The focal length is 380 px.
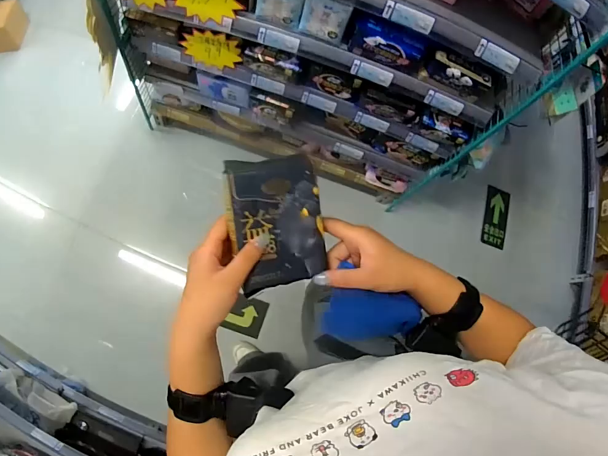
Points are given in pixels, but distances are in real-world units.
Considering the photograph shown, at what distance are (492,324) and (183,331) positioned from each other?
0.329 m

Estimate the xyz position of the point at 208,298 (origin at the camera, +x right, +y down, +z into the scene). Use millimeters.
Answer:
(-87, 67, 339)

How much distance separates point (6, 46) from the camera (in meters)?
1.408

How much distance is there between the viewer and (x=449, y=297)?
38.5 cm

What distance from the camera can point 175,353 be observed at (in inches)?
13.48

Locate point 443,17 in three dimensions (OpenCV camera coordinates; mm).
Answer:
(258, -368, 571)

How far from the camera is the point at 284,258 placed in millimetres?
374

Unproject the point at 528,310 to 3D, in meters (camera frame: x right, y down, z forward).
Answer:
(1.220, 0.488, 1.781)

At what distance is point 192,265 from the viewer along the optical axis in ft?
1.162

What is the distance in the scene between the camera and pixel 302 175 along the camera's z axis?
37.7 centimetres

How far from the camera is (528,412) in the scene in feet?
0.621

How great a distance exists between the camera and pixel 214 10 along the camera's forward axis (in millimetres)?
699

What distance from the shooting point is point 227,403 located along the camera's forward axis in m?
0.353
